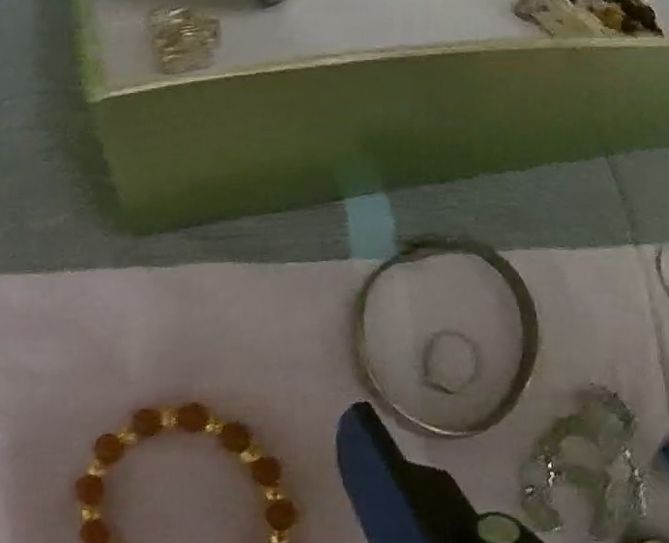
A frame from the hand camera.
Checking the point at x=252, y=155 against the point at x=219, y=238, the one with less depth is the point at x=252, y=155.
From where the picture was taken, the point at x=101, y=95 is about 4.0 in away.
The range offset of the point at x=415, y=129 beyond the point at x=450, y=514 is 2.5 in.
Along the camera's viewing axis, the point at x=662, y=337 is 7.8 in out.
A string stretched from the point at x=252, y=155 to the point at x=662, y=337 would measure 6.4 in.
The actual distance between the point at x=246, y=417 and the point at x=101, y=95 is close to 3.8 in.
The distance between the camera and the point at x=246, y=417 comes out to 6.3 in.
